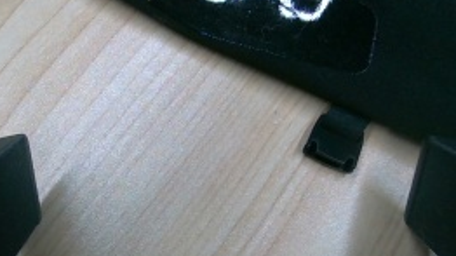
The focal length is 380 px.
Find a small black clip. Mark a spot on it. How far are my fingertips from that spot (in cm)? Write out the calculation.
Where the fingertips would meet: pixel (230, 163), depth: about 11.2 cm
Small black clip: pixel (335, 141), depth: about 10.1 cm
Forward = object depth - fingertip depth = 10.1 - 11.2 = -1.1 cm
Right of the fingertips: about 2.7 cm
Down from the fingertips: about -0.6 cm
Straight-line distance = sqrt(forward^2 + right^2 + down^2) = sqrt((-1.1)^2 + 2.7^2 + (-0.6)^2) = 3.0 cm
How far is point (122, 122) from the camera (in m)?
0.10
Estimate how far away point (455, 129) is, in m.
0.09
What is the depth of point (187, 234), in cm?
9.4
